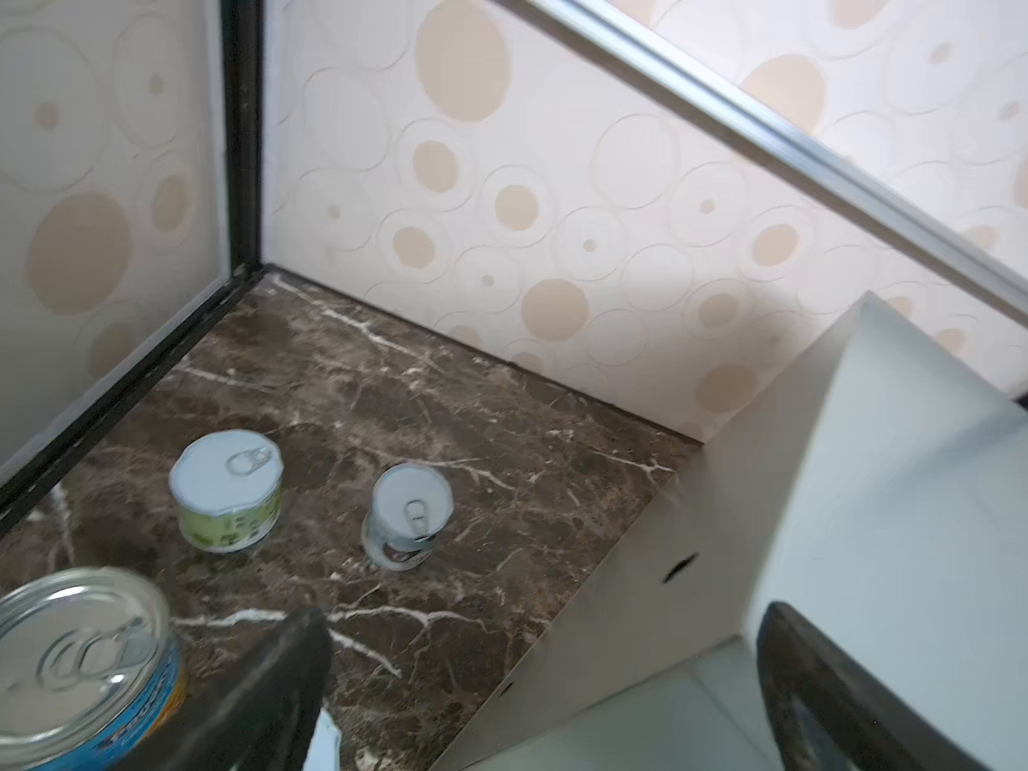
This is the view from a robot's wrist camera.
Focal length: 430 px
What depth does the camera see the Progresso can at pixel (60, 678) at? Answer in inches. About 8.5 inches.
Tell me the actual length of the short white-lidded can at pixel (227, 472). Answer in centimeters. 9.6 centimeters.
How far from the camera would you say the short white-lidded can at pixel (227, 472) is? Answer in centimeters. The camera is 35.3 centimeters from the short white-lidded can at pixel (227, 472).
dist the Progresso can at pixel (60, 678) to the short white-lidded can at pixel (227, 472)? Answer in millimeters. Roughly 156 millimeters.
